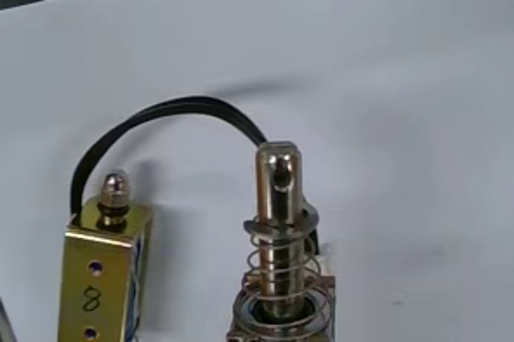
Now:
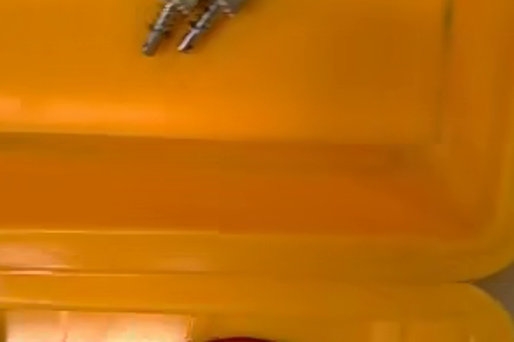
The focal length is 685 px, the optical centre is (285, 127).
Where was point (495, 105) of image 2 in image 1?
out of view
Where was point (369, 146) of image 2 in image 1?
out of view
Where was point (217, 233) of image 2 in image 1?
out of view
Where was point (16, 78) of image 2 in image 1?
out of view
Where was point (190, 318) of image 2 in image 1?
out of view
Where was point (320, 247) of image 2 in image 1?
out of view
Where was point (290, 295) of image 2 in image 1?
out of view
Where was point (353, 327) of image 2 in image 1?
out of view
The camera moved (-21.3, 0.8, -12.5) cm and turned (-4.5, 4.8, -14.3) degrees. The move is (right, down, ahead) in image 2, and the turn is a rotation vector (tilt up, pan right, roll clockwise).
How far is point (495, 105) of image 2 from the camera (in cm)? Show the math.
In image 1: out of view, so can't triangulate
Estimated depth ~ 20.9 cm
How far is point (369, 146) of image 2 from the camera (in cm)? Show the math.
In image 1: out of view, so can't triangulate
Estimated depth ~ 26.6 cm
